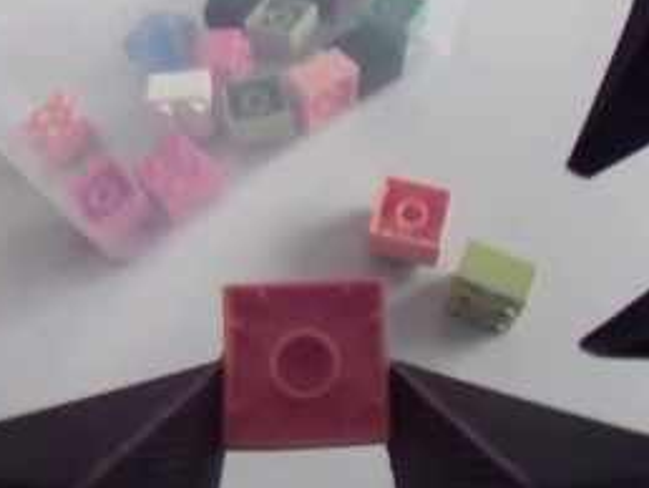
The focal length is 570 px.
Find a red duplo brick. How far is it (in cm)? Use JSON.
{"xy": [305, 328], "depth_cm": 10.3}
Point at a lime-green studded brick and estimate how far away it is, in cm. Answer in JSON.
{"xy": [494, 280], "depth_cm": 21.5}
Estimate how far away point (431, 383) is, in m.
0.089
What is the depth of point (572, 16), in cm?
34.4
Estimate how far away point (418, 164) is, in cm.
28.5
